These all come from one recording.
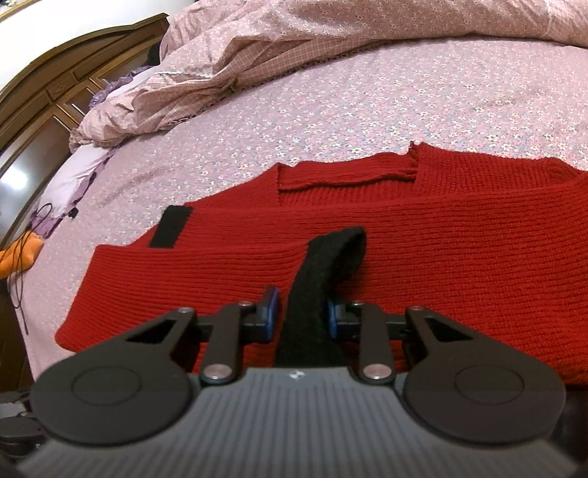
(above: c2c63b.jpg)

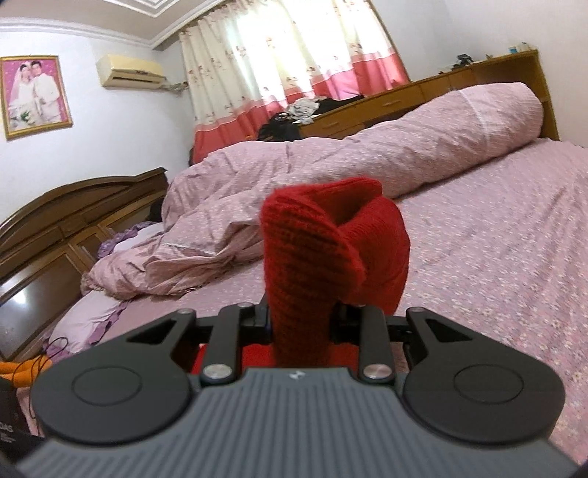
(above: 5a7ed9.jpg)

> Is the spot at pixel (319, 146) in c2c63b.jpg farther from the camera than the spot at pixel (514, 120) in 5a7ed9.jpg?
no
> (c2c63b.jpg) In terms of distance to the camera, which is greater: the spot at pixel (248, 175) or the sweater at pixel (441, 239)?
the spot at pixel (248, 175)
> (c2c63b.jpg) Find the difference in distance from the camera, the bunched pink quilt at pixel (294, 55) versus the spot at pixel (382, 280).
332 mm
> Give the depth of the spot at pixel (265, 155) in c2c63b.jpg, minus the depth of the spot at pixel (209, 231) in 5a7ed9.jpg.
-430 mm
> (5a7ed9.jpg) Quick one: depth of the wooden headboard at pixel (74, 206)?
1201 mm
